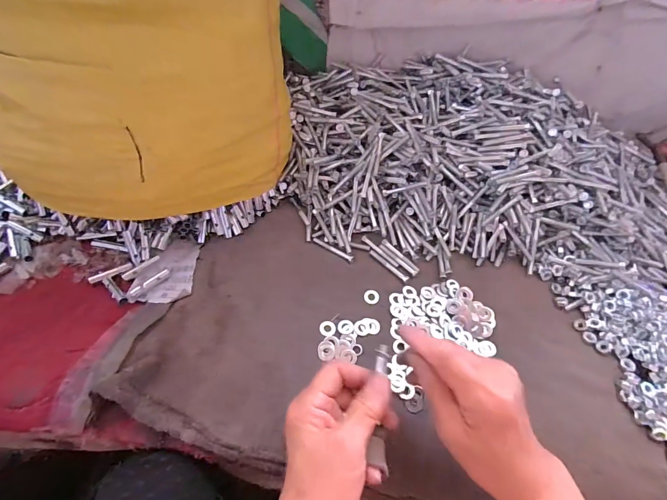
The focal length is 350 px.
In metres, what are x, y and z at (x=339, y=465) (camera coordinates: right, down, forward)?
(0.004, 0.137, 0.220)

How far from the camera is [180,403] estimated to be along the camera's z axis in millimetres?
302

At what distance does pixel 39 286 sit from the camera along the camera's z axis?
372 millimetres

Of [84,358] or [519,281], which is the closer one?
[84,358]

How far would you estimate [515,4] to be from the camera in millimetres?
455

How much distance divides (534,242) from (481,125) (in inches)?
6.38

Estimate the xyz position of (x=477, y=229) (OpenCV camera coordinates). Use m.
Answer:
(0.180, -0.026, 0.434)

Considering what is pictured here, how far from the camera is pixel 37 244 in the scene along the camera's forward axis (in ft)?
1.310

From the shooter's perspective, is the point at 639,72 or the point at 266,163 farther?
the point at 639,72

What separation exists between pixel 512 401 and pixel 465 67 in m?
0.455

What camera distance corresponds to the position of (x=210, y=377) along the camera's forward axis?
0.315 meters

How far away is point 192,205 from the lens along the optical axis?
408mm

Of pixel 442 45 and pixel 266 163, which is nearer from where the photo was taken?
pixel 266 163

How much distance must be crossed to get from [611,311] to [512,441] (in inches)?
10.22

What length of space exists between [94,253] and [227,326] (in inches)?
7.64

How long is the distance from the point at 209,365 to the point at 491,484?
0.244 meters

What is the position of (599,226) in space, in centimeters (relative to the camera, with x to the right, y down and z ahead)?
(32.8, -2.9, 42.8)

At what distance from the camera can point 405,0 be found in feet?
1.553

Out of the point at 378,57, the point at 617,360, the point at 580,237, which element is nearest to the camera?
the point at 617,360

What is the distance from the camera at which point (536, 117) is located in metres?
0.459

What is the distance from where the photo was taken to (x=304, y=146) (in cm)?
46.2

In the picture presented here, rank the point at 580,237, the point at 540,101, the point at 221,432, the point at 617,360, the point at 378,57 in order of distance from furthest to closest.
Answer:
1. the point at 378,57
2. the point at 540,101
3. the point at 580,237
4. the point at 617,360
5. the point at 221,432

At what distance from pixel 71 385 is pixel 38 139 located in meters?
0.241
